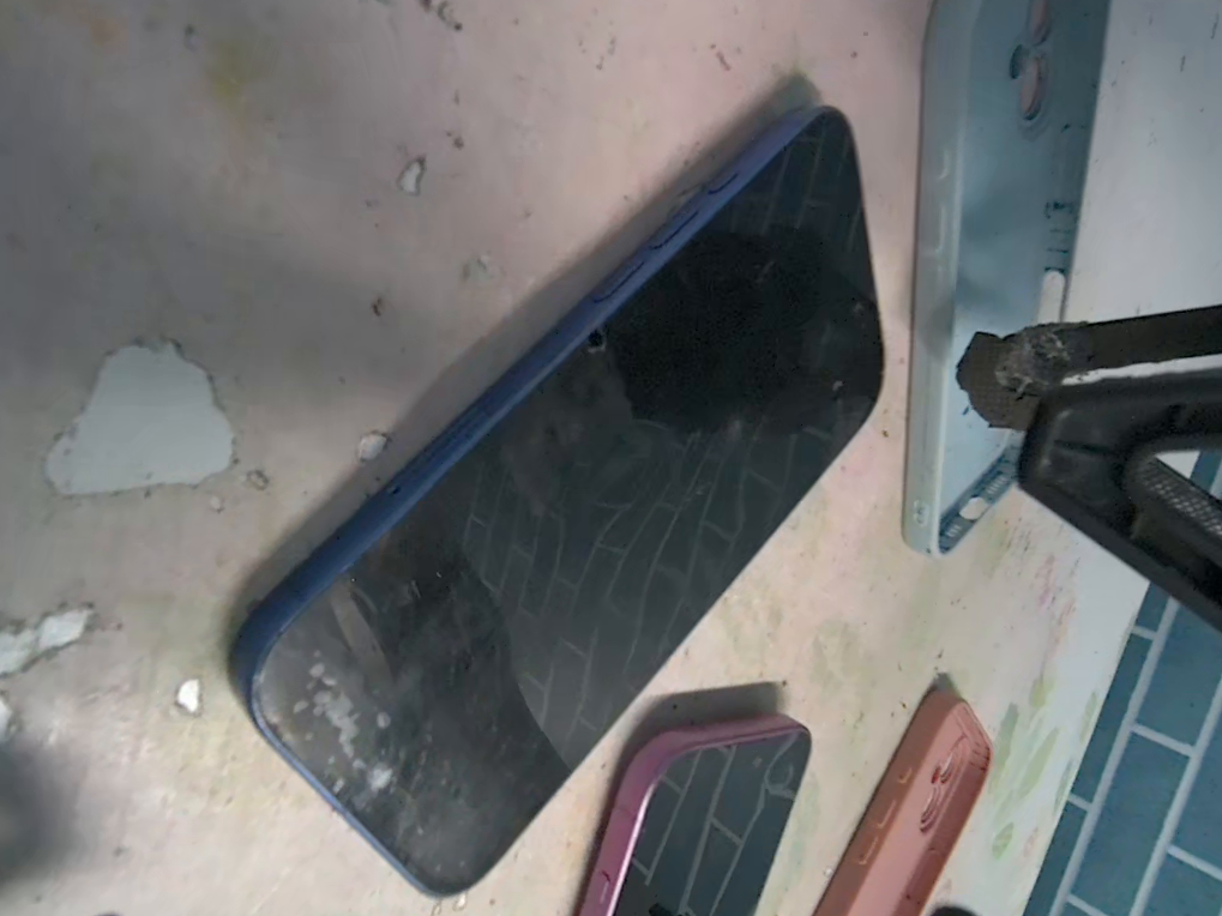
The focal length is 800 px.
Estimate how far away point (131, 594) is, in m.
0.101
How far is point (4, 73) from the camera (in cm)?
8.0
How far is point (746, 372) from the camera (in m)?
0.159
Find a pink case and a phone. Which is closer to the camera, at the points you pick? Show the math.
Pink case: pixel (732, 731), depth ≈ 19.3 cm
Phone: pixel (459, 642), depth ≈ 13.0 cm
Depths: 13.0 < 19.3
Closer: phone
